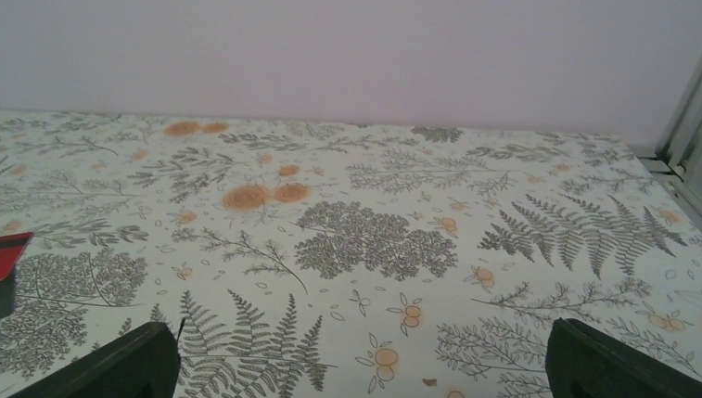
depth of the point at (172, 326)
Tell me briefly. Depth: 9.8 inches.
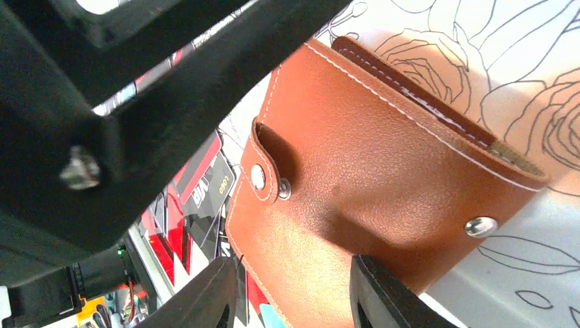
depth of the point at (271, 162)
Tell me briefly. Depth: 3.9 inches.
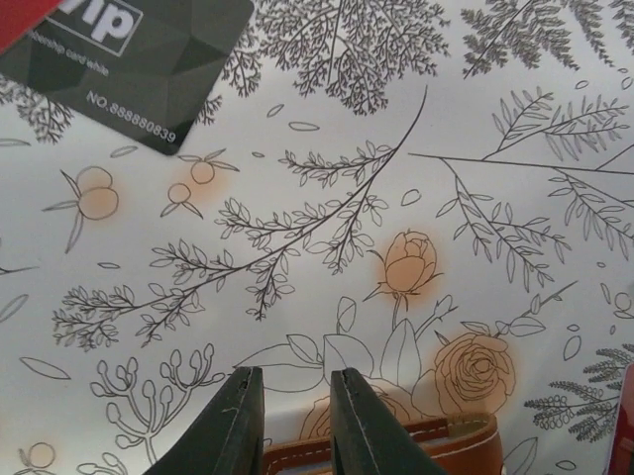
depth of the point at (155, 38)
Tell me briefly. Depth: 4.8 inches.
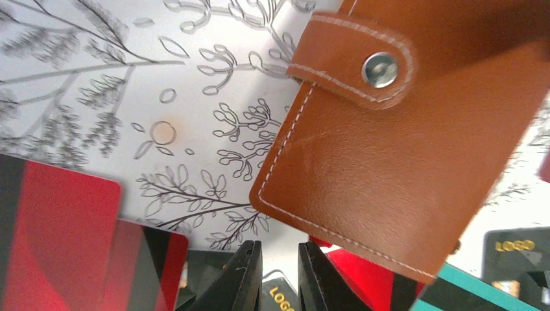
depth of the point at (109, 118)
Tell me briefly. Depth: 4.1 inches.
